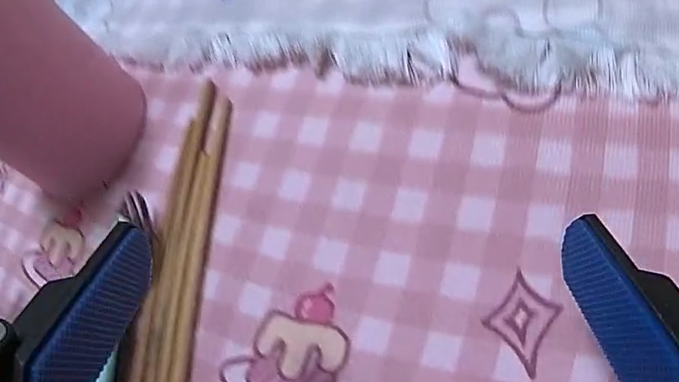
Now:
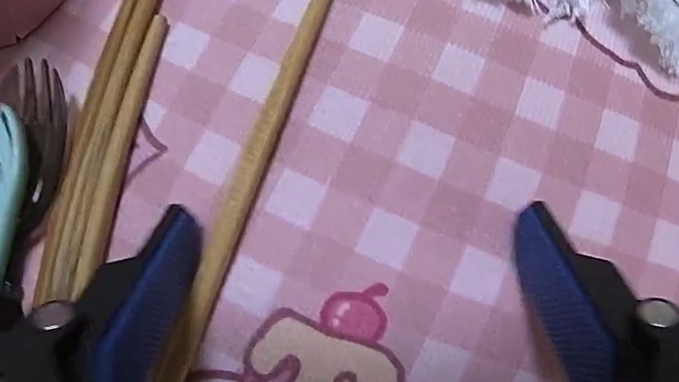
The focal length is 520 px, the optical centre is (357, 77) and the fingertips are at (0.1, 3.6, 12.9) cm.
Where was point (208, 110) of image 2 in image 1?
[221, 201]
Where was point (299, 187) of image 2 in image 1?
[277, 235]
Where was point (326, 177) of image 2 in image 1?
[291, 225]
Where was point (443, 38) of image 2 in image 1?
[355, 119]
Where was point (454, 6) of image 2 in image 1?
[361, 95]
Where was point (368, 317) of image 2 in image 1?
[323, 307]
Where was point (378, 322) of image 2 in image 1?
[329, 309]
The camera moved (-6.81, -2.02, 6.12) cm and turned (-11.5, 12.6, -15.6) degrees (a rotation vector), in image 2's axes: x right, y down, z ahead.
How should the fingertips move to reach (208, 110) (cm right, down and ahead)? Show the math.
Same point in image 1: (221, 201)
Lens distortion: small
Corrected for the turn = (221, 201) rotated by (11.5, -12.6, 15.6) degrees = (78, 42)
Shift in x = 78 - 208 = -130 px
Pixels from centre = 78 - 357 = -279 px
Depth = (focal length · move right - pixels from centre · move ahead) / shift = (520 · (-6.81) - (-279) · 6.12) / (-130) = (-3541.2 - (-1707.48)) / (-130) = -1833.72 / (-130) = 14.1 cm
Right of the camera ≈ -4.2 cm
Down from the camera ≈ 0.9 cm
Offset = (right, down, depth) - fingertips = (-4.2, 0.9, 14.1) - (0.1, 3.6, 12.9) = (-4.3, -2.7, 1.2) cm
Between the fingers? no
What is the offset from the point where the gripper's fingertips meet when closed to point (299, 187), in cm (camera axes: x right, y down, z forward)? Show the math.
Same point in image 1: (277, 235)
Lens distortion: small
Corrected for the turn = (277, 235) rotated by (11.5, -12.6, 15.6) degrees = (132, 90)
Shift in x = 132 - 299 = -167 px
Pixels from centre = 132 - 357 = -225 px
Depth = (focal length · move right - pixels from centre · move ahead) / shift = (520 · (-6.81) - (-225) · 6.12) / (-167) = (-3541.2 - (-1377)) / (-167) = -2164.2 / (-167) = 13.0 cm
Right of the camera = (x - centre x) · depth / focal length = (299 - 357) · 13.0 / 520 = -1.4 cm
Down from the camera = (y - centre y) · depth / focal length = (187 - 77) · 13.0 / 520 = 2.8 cm
Offset = (right, down, depth) - fingertips = (-1.4, 2.8, 13.0) - (0.1, 3.6, 12.9) = (-1.5, -0.8, 0.1) cm
Between the fingers? yes
